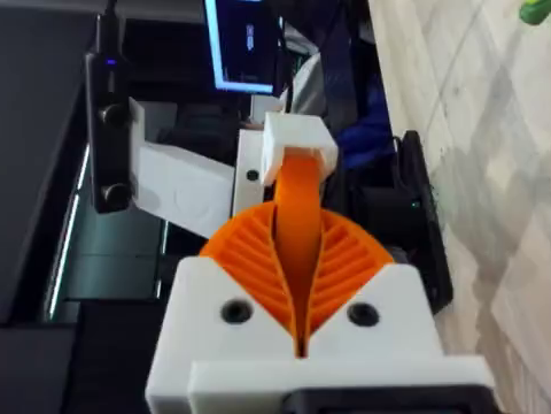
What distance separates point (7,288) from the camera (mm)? 2206
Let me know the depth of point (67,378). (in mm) 1483
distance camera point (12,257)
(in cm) 228.2
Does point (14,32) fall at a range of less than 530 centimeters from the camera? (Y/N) Y
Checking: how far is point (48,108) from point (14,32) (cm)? 72.5
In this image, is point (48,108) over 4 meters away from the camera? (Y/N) N
